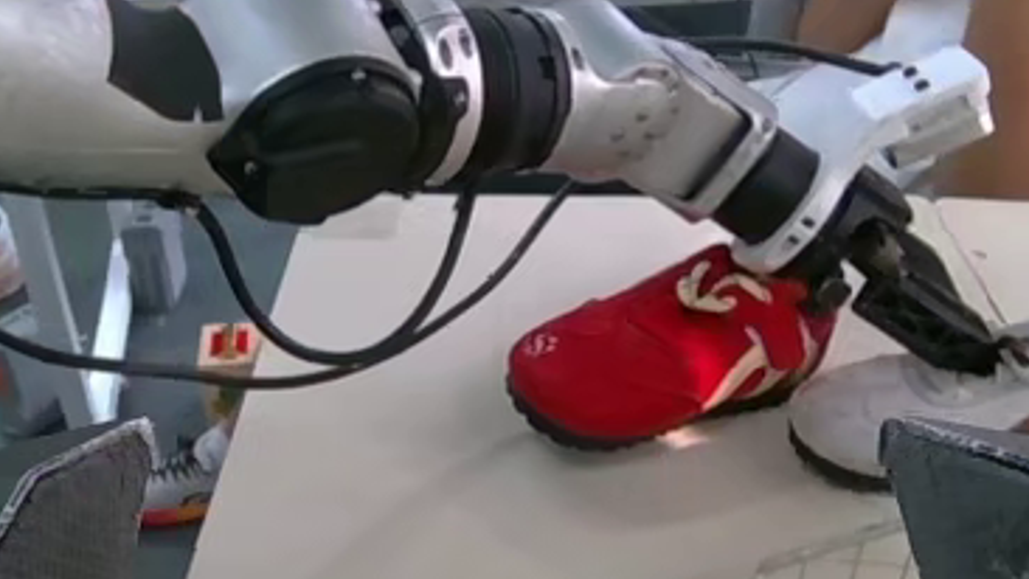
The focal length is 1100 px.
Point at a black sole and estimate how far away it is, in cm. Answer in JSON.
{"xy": [780, 397], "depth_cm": 50.9}
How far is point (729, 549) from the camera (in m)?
0.44
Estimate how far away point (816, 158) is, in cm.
44.7
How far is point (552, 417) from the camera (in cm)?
47.5
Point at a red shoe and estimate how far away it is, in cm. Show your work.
Pixel: (707, 341)
Edge pixels: (534, 424), (804, 299)
Apparent size = sqrt((804 - 534)**2 + (424 - 299)**2) = 298 px
Actual size ~ 13.2 cm
Distance = focal length * actual size / apparent size = 1100 * 13.2 / 298 = 48.7 cm
